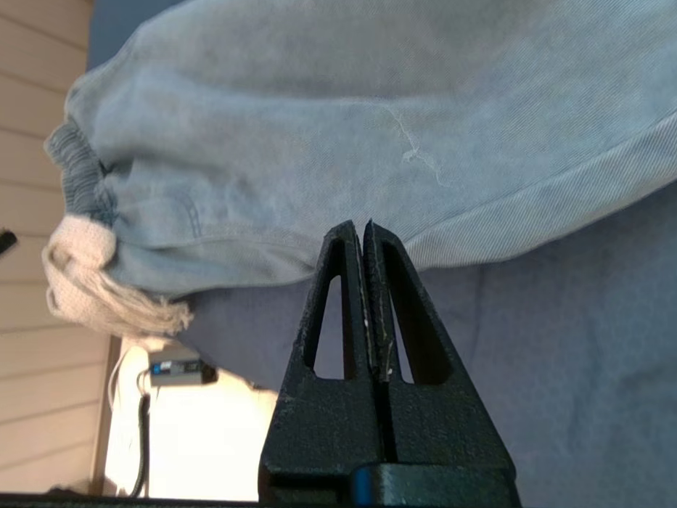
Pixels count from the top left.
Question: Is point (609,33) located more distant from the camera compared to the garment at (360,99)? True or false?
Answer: false

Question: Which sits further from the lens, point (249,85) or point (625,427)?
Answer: point (249,85)

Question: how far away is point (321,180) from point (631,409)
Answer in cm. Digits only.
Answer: 21.3

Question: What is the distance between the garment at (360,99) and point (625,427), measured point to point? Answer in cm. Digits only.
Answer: 23.4

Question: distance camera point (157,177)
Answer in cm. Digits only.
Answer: 39.2

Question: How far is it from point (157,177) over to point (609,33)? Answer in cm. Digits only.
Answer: 33.2

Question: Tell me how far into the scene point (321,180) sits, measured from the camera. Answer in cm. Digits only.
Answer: 29.9

